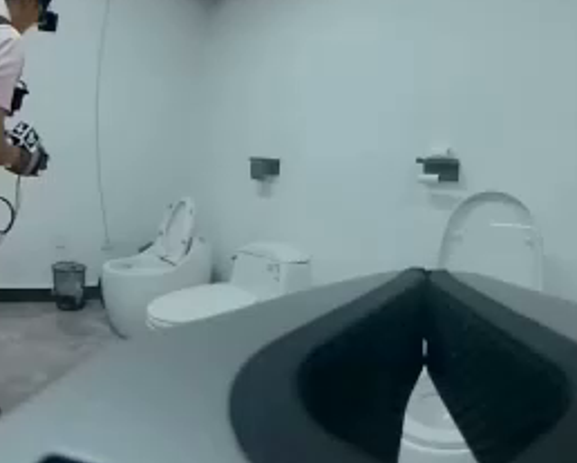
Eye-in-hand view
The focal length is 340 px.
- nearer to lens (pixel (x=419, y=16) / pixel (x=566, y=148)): Pixel (x=566, y=148).
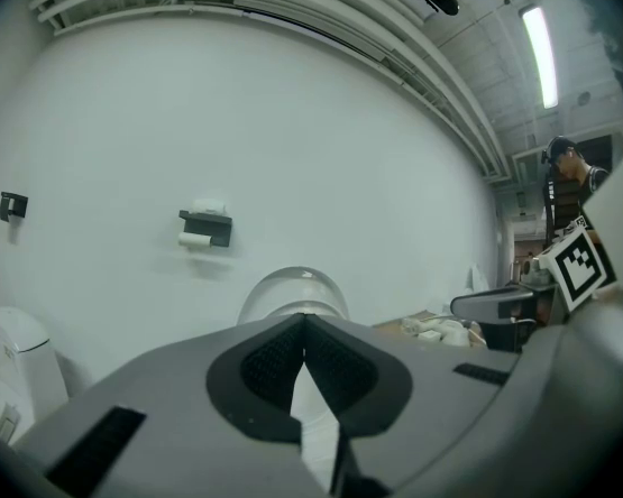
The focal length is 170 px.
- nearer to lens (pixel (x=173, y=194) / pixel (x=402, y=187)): Pixel (x=173, y=194).
